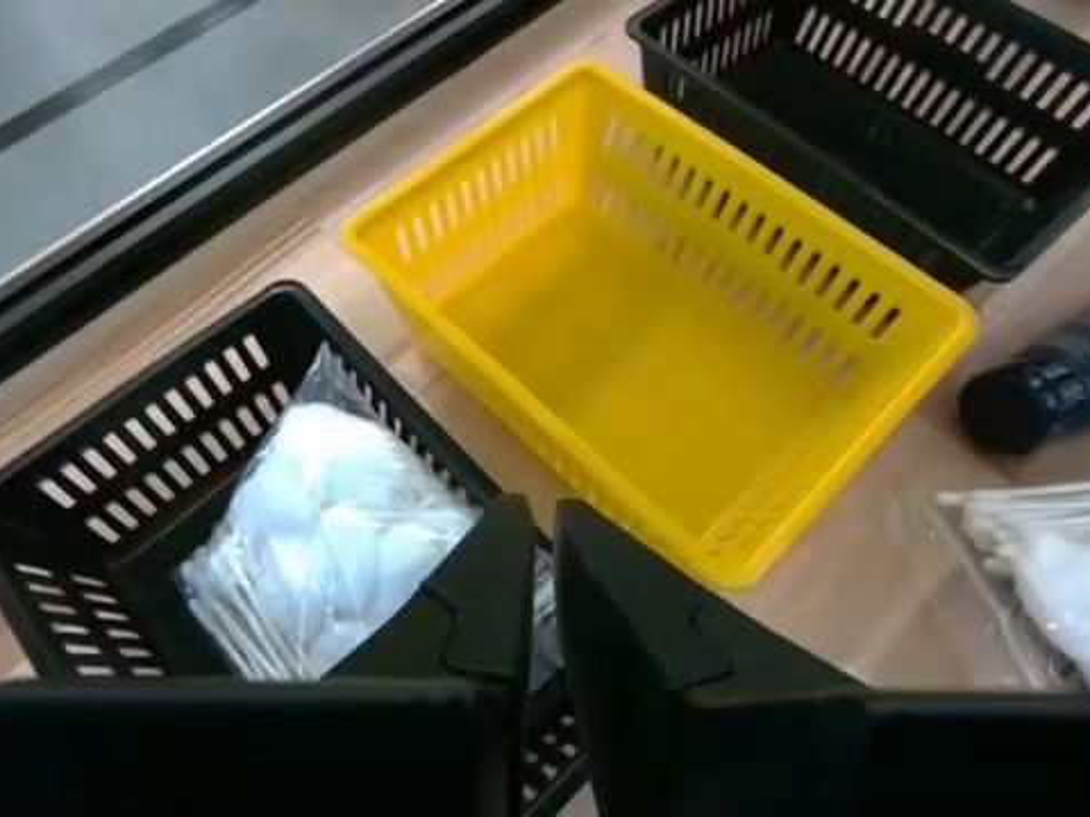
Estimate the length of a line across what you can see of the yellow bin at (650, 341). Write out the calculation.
Physical size: about 15.3 cm
Opposite edges: (476, 131), (854, 471)
Size in pixels = sqrt((854 - 476)^2 + (471 - 131)^2) = 508 px
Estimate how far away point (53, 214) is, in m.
1.411
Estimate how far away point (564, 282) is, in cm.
27.9
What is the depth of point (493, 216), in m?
0.264
